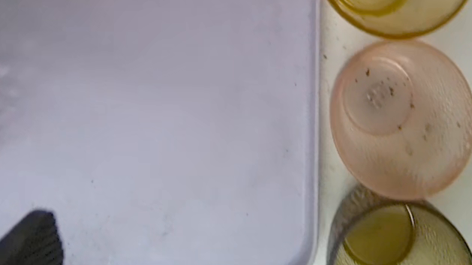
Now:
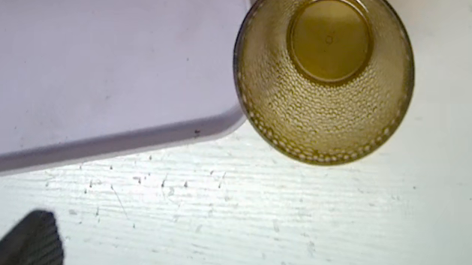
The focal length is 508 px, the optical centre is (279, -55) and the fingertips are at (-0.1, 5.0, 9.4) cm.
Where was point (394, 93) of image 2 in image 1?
out of view
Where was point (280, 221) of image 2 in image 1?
out of view
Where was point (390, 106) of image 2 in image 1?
out of view
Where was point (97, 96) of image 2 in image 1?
[155, 230]
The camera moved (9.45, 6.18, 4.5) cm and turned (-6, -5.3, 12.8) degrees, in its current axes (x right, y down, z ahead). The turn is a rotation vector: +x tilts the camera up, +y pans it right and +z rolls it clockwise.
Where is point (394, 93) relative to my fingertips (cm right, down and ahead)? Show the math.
Match in image 1: out of view, so can't triangulate
Depth ≈ 19.9 cm
Right of the camera ≈ 4.5 cm
Down from the camera ≈ 5.5 cm
Offset = (right, down, depth) - fingertips = (4.5, 5.5, 19.9) - (-0.1, 5.0, 9.4) = (4.6, 0.5, 10.5) cm
Between the fingers? no
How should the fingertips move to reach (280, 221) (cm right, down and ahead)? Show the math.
Match in image 1: out of view, so can't triangulate
Depth ≈ 28.2 cm
Right of the camera ≈ 0.0 cm
Down from the camera ≈ 14.4 cm
Offset = (right, down, depth) - fingertips = (0.0, 14.4, 28.2) - (-0.1, 5.0, 9.4) = (0.1, 9.4, 18.8) cm
Between the fingers? no
